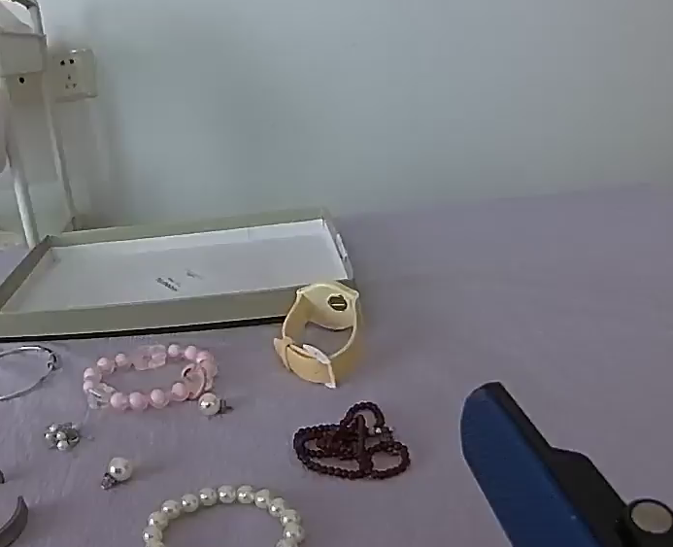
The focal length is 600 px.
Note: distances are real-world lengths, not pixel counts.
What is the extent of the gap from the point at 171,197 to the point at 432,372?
0.723 metres

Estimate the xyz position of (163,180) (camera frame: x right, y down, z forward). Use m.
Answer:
(-0.290, -0.157, 0.971)

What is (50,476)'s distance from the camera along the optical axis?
287 millimetres

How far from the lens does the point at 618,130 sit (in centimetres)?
105.7

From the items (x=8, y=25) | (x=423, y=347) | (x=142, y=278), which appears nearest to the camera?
(x=423, y=347)

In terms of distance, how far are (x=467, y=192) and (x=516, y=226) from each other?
0.471 meters

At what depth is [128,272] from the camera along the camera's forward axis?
540 mm

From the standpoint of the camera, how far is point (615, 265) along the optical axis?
495mm

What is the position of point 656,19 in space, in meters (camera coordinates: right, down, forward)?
(0.658, -0.467, 0.985)

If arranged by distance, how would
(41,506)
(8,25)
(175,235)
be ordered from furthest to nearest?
(8,25) > (175,235) > (41,506)

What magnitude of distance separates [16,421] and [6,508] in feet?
0.269

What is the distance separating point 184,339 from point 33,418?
12.8cm

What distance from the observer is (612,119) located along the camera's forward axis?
1047 millimetres

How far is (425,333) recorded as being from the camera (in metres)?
0.422

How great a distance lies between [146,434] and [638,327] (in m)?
0.344

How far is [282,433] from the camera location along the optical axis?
12.91 inches

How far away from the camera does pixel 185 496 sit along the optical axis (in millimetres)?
271

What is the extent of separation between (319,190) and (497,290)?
0.585 metres

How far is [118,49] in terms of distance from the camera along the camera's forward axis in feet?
2.871

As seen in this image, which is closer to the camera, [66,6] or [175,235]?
[175,235]

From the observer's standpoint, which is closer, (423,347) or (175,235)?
(423,347)

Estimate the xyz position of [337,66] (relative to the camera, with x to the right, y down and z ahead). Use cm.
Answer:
(0.9, -33.6, 94.0)
